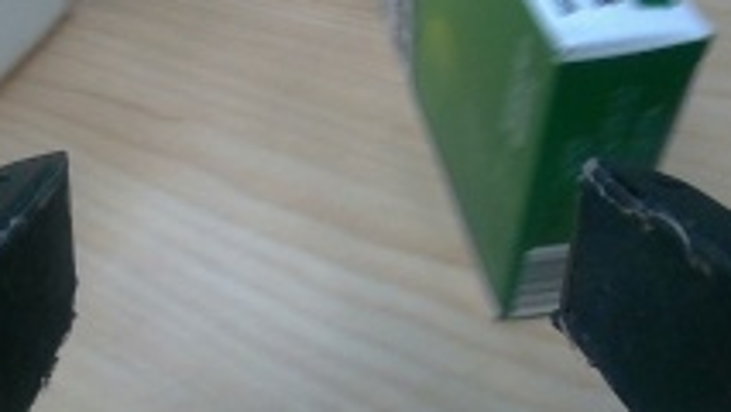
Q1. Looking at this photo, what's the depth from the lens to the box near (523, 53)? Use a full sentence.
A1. Seen from the camera, the box near (523, 53) lies at a depth of 0.155 m.

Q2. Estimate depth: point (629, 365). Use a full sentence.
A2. Point (629, 365) is at a depth of 0.093 m.

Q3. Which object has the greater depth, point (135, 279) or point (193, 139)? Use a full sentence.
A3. Between point (193, 139) and point (135, 279), the one that lies farther from the camera is point (193, 139).

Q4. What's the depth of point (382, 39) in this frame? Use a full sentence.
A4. Along the camera's viewing axis, point (382, 39) is 0.282 m out.

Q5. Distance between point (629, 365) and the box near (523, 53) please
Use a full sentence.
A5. As the crow flies, point (629, 365) to the box near (523, 53) is 0.079 m.

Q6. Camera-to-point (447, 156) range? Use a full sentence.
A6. The camera's distance to point (447, 156) comes out to 0.225 m.

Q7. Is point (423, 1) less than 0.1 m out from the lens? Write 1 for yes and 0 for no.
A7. 0

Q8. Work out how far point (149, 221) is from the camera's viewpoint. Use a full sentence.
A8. Point (149, 221) appears at a camera distance of 0.225 m.

